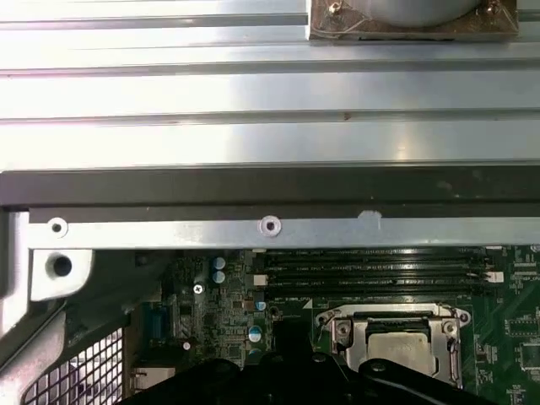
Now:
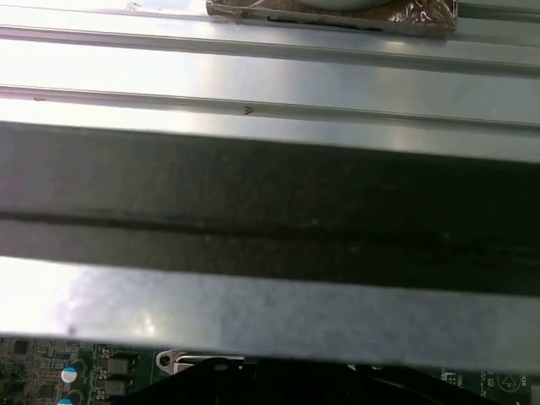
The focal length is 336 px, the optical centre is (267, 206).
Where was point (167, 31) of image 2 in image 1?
[276, 56]
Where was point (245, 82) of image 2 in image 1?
[345, 93]
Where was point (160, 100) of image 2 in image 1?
[277, 115]
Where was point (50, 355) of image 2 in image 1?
[232, 324]
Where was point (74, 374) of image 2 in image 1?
[259, 335]
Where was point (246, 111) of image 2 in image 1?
[345, 118]
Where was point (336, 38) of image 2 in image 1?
[416, 50]
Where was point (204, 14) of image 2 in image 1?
[305, 39]
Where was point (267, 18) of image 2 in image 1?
[359, 38]
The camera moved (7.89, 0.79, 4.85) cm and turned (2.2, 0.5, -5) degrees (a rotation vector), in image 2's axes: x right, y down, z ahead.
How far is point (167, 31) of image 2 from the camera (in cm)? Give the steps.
Same point in image 1: (276, 56)
Lens distortion: small
With the camera's turn undone = (276, 56) rotated by (-2.2, -0.5, 5) degrees = (285, 72)
Disparity in x = 285 − 167 = 118 px
Pixels from centre = 285 − 267 = 18 px
Depth = (focal length × move right − pixels from centre × move ahead) ÷ disparity = (336 × 7.89 − 18 × 4.85) ÷ 118 = (2651.04 − 87.3) ÷ 118 = 2563.74 ÷ 118 = 21.7 cm
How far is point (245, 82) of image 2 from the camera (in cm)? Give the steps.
Same point in image 1: (345, 93)
Lens distortion: small
With the camera's turn undone = (345, 93) rotated by (-2.2, -0.5, 5) degrees = (350, 114)
Disparity in x = 350 − 245 = 105 px
Pixels from centre = 350 − 267 = 83 px
Depth = (focal length × move right − pixels from centre × move ahead) ÷ disparity = (336 × 7.89 − 83 × 4.85) ÷ 105 = (2651.04 − 402.55) ÷ 105 = 2248.49 ÷ 105 = 21.4 cm
